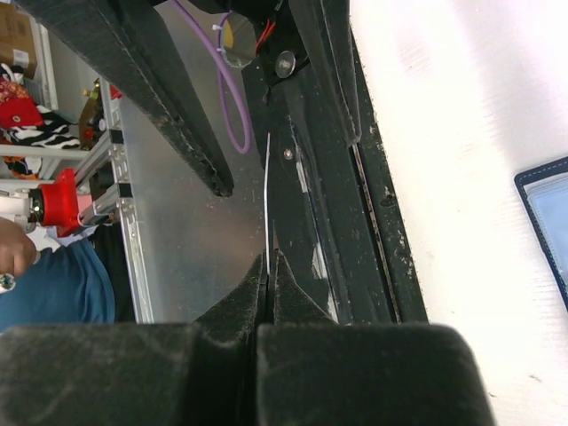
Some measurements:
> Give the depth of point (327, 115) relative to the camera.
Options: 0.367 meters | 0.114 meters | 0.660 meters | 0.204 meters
0.367 meters
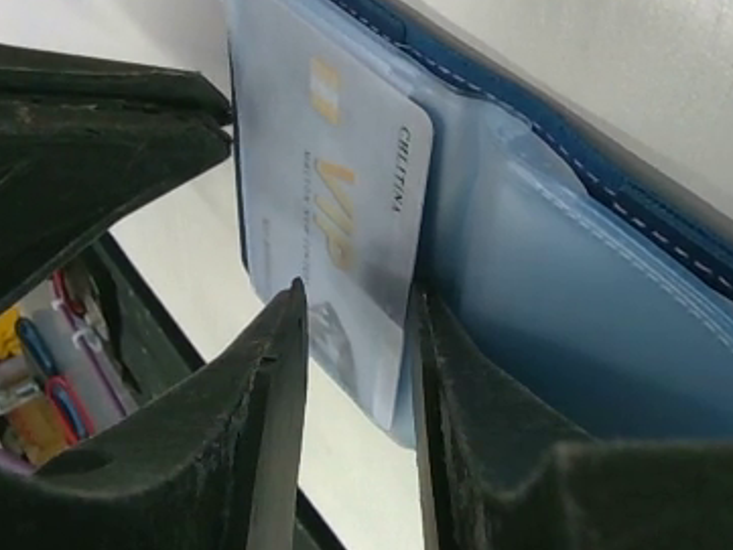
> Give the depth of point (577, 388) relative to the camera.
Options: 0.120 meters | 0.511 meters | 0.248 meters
0.120 meters
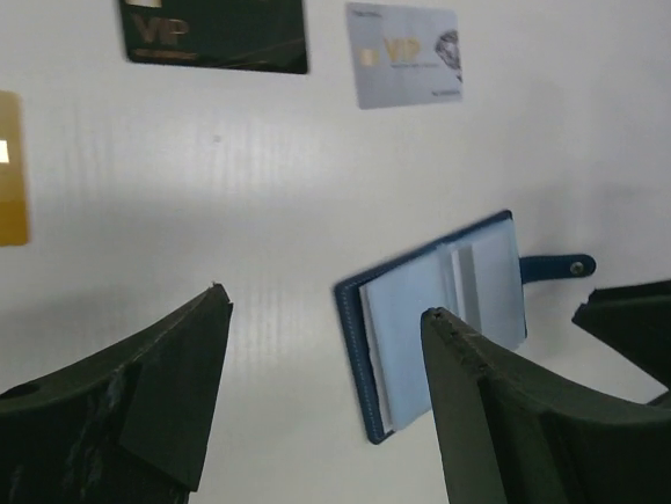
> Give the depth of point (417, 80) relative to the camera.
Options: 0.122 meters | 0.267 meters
0.267 meters
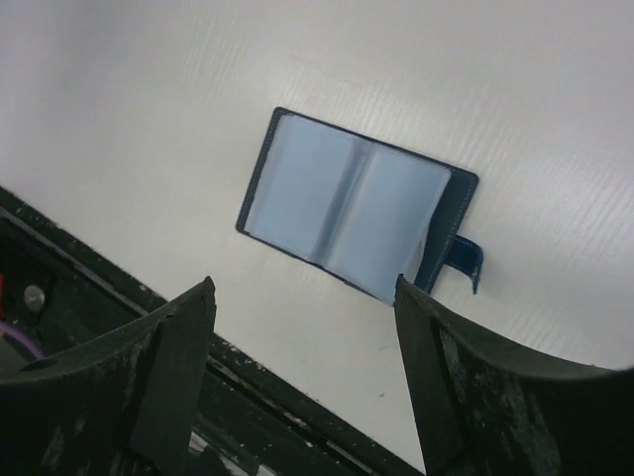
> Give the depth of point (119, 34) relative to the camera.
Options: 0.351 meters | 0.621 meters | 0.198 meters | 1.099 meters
0.351 meters
